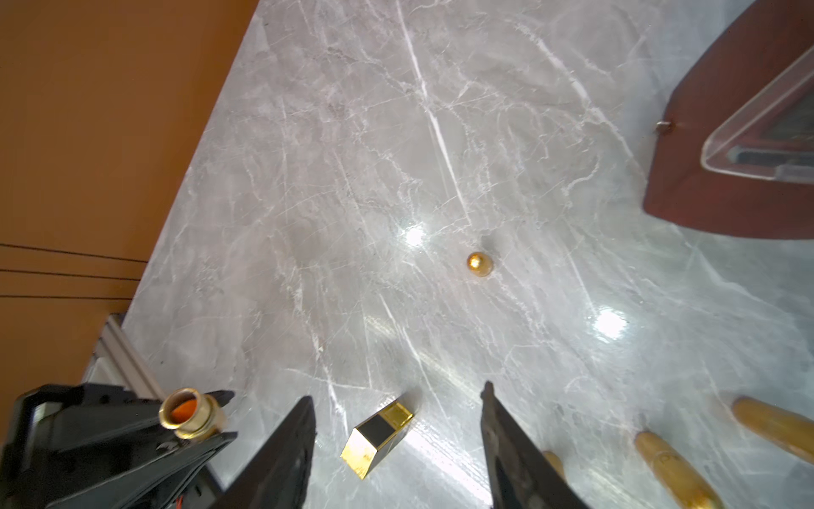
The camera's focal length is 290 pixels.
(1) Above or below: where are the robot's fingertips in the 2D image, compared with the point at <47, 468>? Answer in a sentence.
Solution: In the 2D image, the robot's fingertips are above the point at <47, 468>.
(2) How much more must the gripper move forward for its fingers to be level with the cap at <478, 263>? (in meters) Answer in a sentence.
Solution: The remaining forward travel before the fingers are even with the cap at <478, 263> is 0.14 meters.
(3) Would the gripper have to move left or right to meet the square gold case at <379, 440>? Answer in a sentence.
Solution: Aligning the TCP with the square gold case at <379, 440> requires a shift to the left.
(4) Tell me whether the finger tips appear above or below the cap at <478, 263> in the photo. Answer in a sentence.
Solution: The finger tips appear below the cap at <478, 263> in the photo.
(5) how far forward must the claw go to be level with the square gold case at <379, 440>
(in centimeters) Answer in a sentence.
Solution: The forward offset of the square gold case at <379, 440> from the gripper's fingertips along the tool axis is 7 centimeters.
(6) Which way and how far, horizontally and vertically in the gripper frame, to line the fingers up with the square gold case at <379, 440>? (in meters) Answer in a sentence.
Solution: To center the square gold case at <379, 440> on the tool axis, the gripper moves 0.01 meters to the left and 0.12 meters down.
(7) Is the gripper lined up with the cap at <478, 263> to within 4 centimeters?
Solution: no
